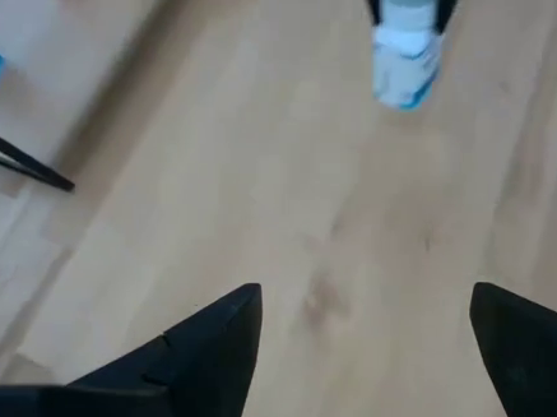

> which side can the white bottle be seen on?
right
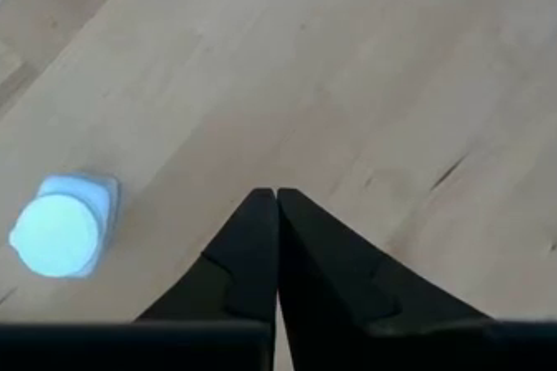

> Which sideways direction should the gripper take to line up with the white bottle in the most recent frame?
left
